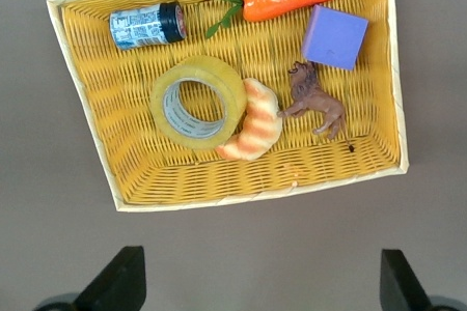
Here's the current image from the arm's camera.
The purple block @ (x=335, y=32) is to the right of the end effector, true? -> yep
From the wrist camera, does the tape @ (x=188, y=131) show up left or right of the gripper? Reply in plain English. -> To bring the tool in line with the tape @ (x=188, y=131), nudge it left.
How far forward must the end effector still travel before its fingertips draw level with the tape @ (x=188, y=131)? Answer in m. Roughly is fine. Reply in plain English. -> Projected onto the approach axis, the distance from the fingertips to the tape @ (x=188, y=131) comes to 0.36 m.
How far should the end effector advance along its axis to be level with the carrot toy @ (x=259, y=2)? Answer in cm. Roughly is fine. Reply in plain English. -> The remaining forward travel before the fingers are even with the carrot toy @ (x=259, y=2) is 33 cm.
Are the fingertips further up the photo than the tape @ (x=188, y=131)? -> Nope.
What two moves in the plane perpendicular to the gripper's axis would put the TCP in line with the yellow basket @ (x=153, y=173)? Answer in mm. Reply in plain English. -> The sideways and vertical offset from the gripper's axis to the yellow basket @ (x=153, y=173) is 185 mm to the left and 74 mm down.
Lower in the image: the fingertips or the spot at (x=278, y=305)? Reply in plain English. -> The spot at (x=278, y=305) is lower in the image.
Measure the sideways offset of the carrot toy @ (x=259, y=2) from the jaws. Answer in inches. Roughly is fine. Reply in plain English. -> The lateral shift required before the jaws line up with the carrot toy @ (x=259, y=2) is 1 in to the left.
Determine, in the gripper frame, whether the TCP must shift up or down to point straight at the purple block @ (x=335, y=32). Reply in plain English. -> In the gripper frame, pointing straight at the purple block @ (x=335, y=32) requires the gripper to move up.
